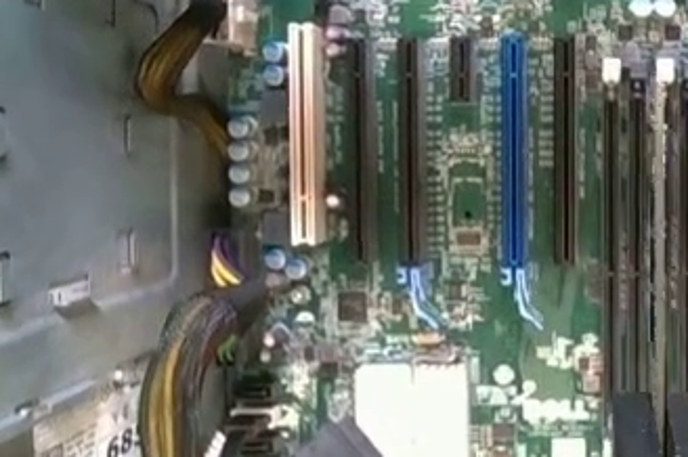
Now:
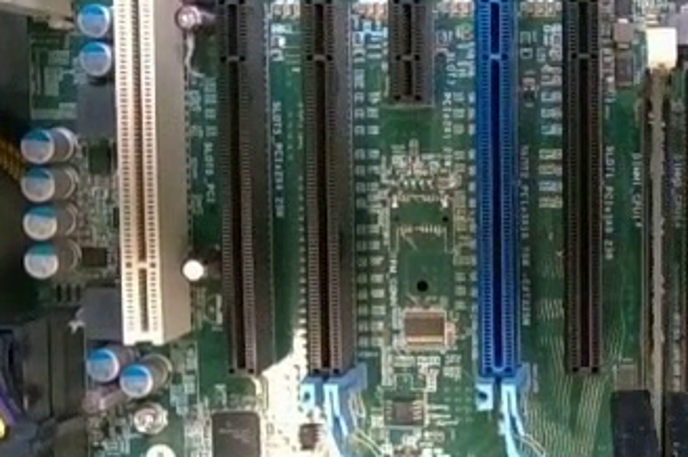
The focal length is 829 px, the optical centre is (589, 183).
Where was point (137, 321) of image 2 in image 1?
[299, 231]
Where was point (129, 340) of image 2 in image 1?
[294, 242]
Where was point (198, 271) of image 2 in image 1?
[335, 201]
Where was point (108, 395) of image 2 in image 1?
[279, 276]
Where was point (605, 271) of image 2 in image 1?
[579, 205]
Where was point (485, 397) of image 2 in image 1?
[506, 277]
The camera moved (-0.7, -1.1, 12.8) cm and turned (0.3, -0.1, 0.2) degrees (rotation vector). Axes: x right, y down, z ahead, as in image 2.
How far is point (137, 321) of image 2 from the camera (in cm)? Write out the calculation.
Match in image 1: (299, 231)
Lens distortion: small
Corrected for the turn = (299, 231) rotated by (-0.3, 0.1, -0.2) degrees = (301, 236)
Parallax in x = 301 - 137 = 164 px
Pixels from centre = 301 - 589 = -288 px
Depth = (focal length * move right - pixels from centre * move ahead) / parallax = (829 * (-0.7) - (-288) * 12.8) / 164 = (-580.3 - (-3686.4)) / 164 = 3106.1 / 164 = 18.9 cm
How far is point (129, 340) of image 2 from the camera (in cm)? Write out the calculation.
Match in image 1: (294, 242)
Lens distortion: small
Corrected for the turn = (294, 242) rotated by (-0.3, 0.1, -0.2) degrees = (296, 247)
Parallax in x = 296 - 129 = 167 px
Pixels from centre = 296 - 589 = -293 px
Depth = (focal length * move right - pixels from centre * move ahead) / parallax = (829 * (-0.7) - (-293) * 12.8) / 167 = (-580.3 - (-3750.4)) / 167 = 3170.1 / 167 = 19.0 cm
